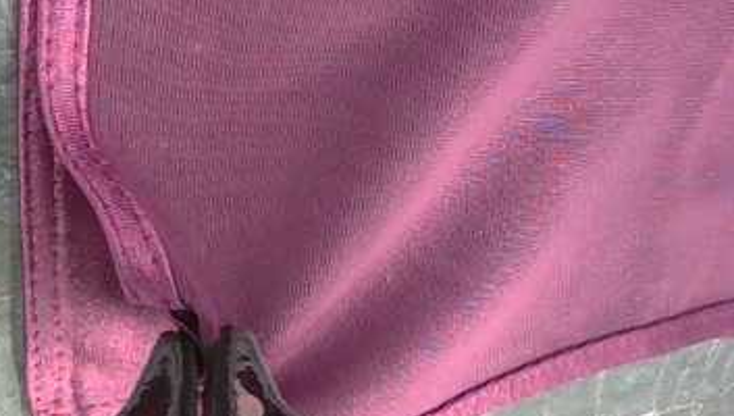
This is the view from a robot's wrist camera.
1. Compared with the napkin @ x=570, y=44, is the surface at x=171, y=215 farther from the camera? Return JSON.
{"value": false}
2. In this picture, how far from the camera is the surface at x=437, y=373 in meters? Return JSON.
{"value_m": 0.205}
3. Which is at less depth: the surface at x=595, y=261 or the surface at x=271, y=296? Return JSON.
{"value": "surface at x=271, y=296"}
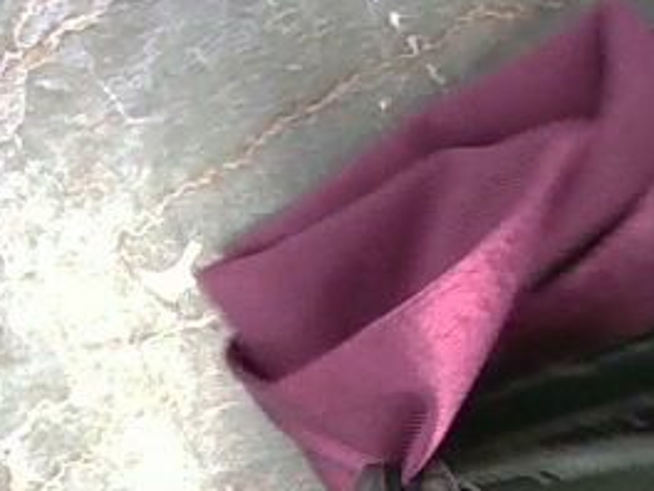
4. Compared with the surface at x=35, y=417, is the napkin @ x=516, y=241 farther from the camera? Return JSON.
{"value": false}
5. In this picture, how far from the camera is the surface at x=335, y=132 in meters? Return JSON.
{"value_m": 0.167}
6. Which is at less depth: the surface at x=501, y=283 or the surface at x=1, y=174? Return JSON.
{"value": "surface at x=501, y=283"}
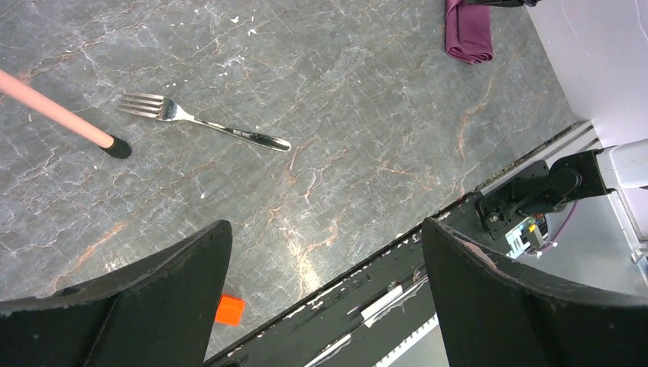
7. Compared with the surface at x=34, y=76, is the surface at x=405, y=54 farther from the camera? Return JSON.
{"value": true}
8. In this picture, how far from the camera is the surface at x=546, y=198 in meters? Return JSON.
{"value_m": 0.495}
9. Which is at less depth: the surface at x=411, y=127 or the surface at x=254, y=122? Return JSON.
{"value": "surface at x=254, y=122"}
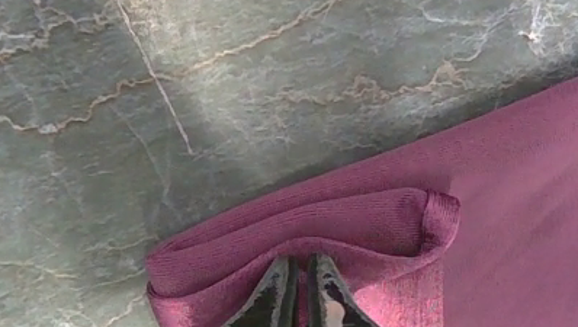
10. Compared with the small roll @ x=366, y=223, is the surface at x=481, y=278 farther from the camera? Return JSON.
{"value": true}
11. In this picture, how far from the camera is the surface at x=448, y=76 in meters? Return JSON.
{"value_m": 0.153}
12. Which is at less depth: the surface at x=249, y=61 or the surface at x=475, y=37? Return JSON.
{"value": "surface at x=249, y=61"}
